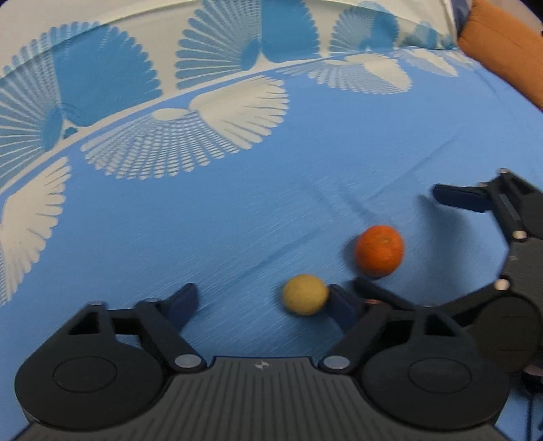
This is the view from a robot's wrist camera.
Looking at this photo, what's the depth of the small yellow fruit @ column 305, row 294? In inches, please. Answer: I'd estimate 5.4 inches.
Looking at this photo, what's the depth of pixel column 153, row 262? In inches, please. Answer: I'd estimate 6.8 inches.
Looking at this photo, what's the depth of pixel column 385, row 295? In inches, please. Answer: I'd estimate 4.6 inches.
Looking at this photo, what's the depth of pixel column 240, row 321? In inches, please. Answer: I'd estimate 5.8 inches.
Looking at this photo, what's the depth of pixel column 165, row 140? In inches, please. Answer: I'd estimate 9.8 inches.
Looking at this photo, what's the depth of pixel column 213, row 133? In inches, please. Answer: I'd estimate 9.9 inches.
